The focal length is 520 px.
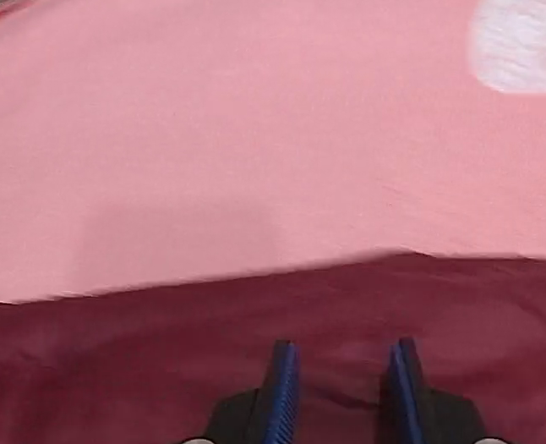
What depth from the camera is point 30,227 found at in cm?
26.7

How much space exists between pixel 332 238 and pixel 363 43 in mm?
144

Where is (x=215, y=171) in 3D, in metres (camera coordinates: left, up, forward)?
(0.029, 0.025, 0.258)

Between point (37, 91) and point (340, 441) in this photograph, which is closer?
point (340, 441)

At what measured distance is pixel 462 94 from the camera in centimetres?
25.5

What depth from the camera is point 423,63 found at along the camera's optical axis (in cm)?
27.6

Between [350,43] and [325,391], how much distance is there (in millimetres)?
232

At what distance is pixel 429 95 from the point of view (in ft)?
0.850

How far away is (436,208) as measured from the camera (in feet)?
0.694

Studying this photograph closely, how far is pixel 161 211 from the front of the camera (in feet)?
0.816

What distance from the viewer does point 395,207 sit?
218 mm

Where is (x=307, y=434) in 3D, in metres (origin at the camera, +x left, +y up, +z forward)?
(-0.007, -0.051, 0.118)

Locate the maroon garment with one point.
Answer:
[188, 345]

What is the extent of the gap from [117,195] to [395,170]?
14.2 centimetres

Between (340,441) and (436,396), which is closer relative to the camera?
(436,396)

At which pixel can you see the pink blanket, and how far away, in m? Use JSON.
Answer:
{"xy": [341, 124], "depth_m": 0.259}

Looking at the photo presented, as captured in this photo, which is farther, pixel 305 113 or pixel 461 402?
pixel 305 113

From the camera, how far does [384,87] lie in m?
0.269

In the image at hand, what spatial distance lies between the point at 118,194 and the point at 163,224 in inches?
1.62
